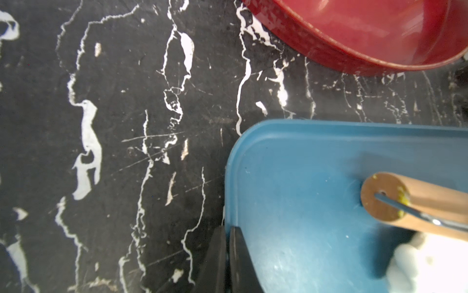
> How much does the wrist need to advance for the fingertips to be even with the blue tray at (299, 167)? Tell me briefly.
28 mm from the fingertips.
> How much does the wrist need to advance for the fingertips to be even with the wooden roller at (418, 194)? Tell me briefly.
6 mm from the fingertips.
> Align with the blue tray at (299, 167): left or right? Answer in a sentence.
The answer is right.
> In the wrist camera image, what side-to-side and up-down translation aligns the tool tip with the wooden roller at (418, 194)? Reply in plain English.
104 mm to the right and 24 mm up, then it's aligned.
> Vertically, in the gripper's view, how far is the blue tray at (299, 167) from the jaws' center line? Answer in a sentence.
You need 26 mm up.
